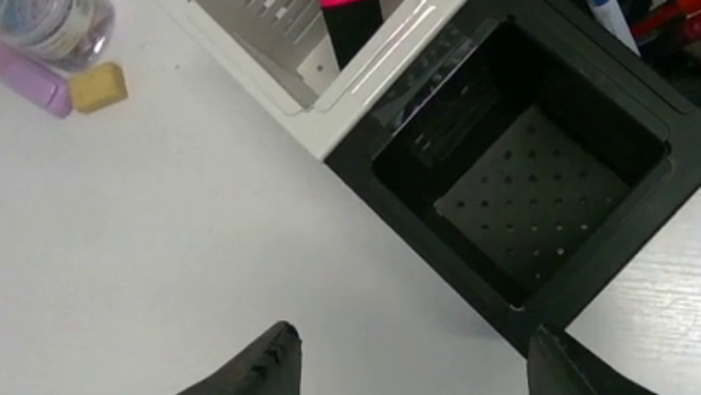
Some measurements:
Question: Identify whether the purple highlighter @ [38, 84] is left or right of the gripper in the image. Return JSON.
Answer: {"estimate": "left"}

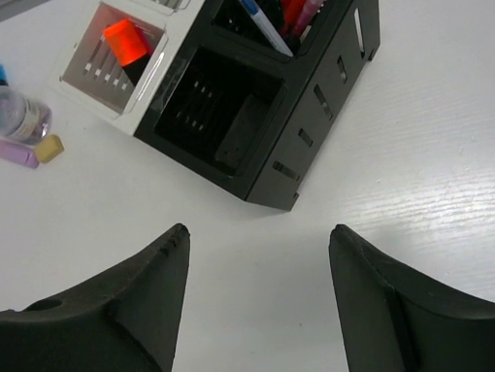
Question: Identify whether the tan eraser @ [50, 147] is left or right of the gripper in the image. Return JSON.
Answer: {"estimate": "left"}

